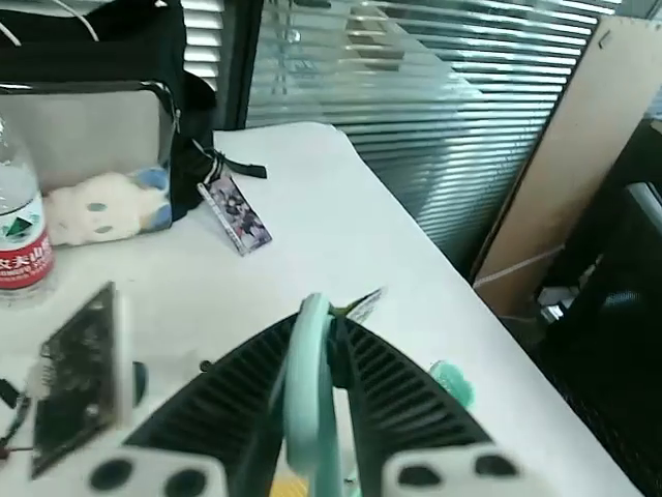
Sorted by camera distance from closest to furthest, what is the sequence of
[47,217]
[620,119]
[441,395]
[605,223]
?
1. [441,395]
2. [47,217]
3. [620,119]
4. [605,223]

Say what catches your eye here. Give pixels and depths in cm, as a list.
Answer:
- bottle (16, 238): 37.8 cm
- plush toy (98, 212): 47.4 cm
- tag (238, 217): 55.9 cm

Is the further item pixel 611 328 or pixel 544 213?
pixel 544 213

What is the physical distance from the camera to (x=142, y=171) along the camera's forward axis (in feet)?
1.558

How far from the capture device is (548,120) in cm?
94.9

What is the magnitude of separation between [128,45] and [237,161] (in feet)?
0.846

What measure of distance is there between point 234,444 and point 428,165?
0.984 meters

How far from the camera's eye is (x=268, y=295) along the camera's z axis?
51.6cm

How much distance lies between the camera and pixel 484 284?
1.292 meters

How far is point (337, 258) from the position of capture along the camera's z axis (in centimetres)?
58.4

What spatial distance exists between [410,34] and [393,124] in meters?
0.169

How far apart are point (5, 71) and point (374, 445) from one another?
415 millimetres

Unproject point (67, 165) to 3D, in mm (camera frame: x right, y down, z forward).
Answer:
(-254, -78, 436)

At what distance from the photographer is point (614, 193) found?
4.187ft

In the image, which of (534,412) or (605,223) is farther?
(605,223)

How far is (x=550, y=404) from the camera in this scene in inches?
20.56

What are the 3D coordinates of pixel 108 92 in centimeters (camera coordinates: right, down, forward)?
(-20.2, -13.6, 40.7)

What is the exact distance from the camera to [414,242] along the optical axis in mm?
642
